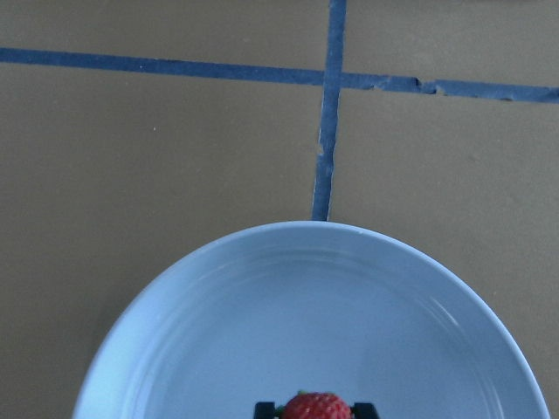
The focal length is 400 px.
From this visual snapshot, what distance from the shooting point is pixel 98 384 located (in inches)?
7.31

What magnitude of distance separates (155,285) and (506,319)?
17.4 centimetres

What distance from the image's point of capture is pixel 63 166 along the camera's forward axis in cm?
23.2

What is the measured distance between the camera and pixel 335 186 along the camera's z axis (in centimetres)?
22.1

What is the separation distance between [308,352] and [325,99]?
0.457 feet

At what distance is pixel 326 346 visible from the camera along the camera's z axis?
202 millimetres

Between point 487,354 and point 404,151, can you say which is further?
point 404,151

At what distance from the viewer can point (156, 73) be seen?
242mm

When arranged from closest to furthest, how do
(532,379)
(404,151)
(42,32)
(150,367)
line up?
(532,379)
(150,367)
(404,151)
(42,32)

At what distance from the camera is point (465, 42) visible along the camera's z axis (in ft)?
0.776

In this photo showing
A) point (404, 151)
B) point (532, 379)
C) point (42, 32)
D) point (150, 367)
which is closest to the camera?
point (532, 379)

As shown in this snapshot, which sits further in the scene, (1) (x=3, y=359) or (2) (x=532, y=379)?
(1) (x=3, y=359)

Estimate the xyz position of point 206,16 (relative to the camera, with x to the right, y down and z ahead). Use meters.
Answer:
(-0.046, -0.118, 0.248)

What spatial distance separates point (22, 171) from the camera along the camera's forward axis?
233 millimetres

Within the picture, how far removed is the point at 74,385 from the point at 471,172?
0.237m

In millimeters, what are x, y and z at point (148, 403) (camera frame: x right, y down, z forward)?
(-65, 96, 198)

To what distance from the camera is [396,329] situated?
0.662ft

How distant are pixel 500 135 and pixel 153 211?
197 mm

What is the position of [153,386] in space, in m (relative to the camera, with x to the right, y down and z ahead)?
(-0.063, 0.088, 0.199)

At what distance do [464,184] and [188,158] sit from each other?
153 millimetres

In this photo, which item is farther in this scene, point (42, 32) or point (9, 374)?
point (42, 32)

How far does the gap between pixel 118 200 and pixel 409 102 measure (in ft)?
0.569

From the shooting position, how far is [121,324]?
18.8cm
